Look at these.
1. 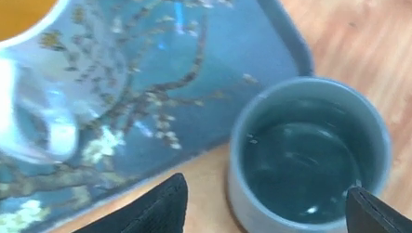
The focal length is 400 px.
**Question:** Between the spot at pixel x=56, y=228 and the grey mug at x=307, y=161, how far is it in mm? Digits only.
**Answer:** 192

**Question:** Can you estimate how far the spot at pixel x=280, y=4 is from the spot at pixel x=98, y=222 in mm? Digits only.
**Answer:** 284

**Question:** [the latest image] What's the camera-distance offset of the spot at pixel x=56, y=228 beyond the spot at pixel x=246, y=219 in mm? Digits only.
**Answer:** 57

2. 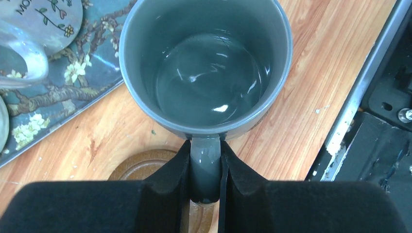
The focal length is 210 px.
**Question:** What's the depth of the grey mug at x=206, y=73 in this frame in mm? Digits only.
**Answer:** 156

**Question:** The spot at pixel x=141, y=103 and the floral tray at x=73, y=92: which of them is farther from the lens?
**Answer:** floral tray at x=73, y=92

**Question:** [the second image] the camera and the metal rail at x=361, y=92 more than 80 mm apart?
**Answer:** Yes.

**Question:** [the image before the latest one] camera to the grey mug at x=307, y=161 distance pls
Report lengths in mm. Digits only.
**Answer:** 295

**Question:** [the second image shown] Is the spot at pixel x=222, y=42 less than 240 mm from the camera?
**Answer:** Yes.

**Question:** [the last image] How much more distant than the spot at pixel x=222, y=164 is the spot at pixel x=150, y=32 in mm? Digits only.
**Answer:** 27

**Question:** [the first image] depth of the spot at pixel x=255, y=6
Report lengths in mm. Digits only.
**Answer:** 363

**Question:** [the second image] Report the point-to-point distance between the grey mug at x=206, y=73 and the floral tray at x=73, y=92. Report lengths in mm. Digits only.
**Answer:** 151

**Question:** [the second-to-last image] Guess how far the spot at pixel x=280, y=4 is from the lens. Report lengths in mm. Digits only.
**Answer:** 345

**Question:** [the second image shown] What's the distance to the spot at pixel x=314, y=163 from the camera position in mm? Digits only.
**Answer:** 203

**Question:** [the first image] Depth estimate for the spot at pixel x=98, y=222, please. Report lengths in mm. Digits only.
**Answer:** 106

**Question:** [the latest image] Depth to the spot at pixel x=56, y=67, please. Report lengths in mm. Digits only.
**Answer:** 217

